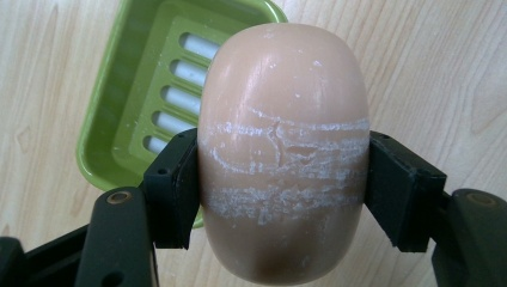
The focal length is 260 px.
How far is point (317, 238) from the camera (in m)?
0.071
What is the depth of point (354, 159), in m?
0.070
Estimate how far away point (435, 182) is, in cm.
6.2
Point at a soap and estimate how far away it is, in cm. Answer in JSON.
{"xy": [283, 128], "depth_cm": 6.4}
